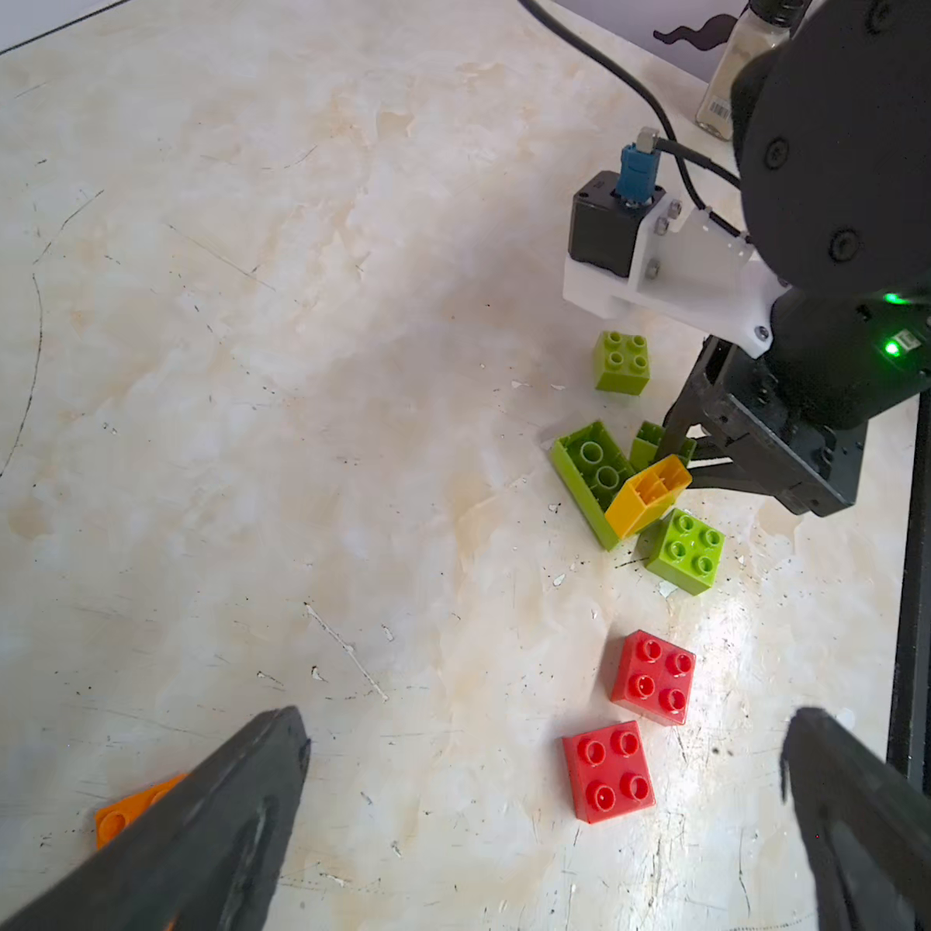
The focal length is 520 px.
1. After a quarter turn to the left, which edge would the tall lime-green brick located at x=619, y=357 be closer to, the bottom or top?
Top.
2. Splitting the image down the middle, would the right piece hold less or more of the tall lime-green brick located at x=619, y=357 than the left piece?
More.
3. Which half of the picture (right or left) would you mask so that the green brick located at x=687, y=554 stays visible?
Left.
